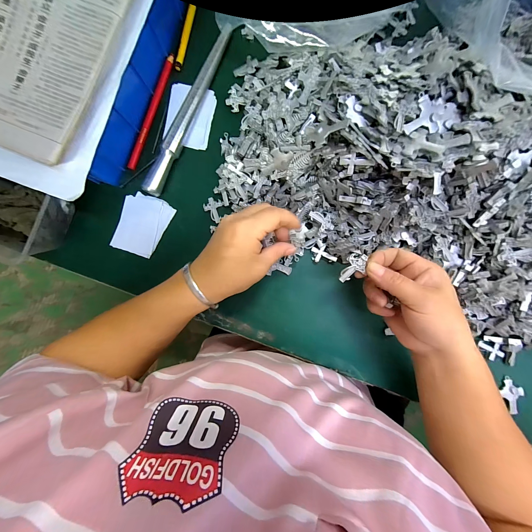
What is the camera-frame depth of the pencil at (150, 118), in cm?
31.3
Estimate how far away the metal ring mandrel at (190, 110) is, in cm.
30.5
